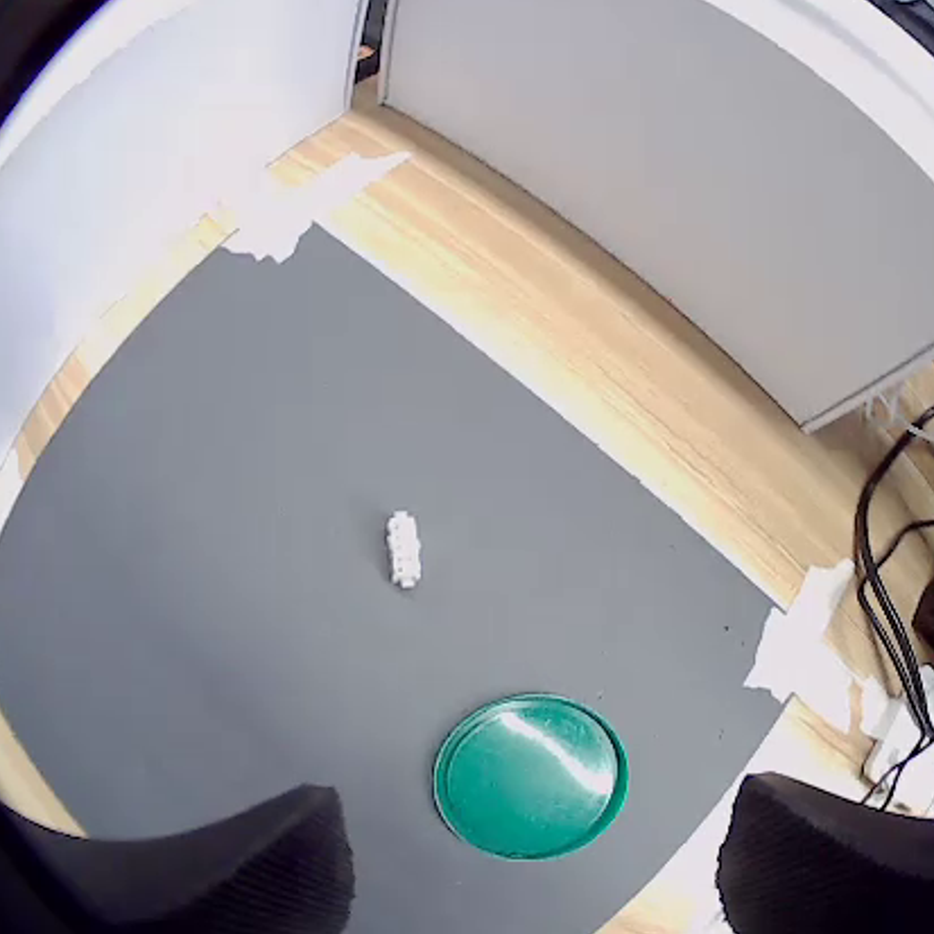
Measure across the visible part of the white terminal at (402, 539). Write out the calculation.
Actual size ≈ 3.2 cm
Edge pixels: (402, 512), (402, 589)
Apparent size = 589 − 512 = 77 px
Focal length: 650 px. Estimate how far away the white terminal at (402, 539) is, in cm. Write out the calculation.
Distance = focal length × actual size / apparent size = 650 × 3.2 / 77 = 27.0 cm
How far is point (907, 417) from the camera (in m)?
0.36
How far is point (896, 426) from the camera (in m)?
0.36
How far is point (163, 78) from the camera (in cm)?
16.9
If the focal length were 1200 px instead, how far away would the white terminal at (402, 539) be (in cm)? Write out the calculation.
Distance = focal length × actual size / apparent size = 1200 × 3.2 / 77 = 49.9 cm
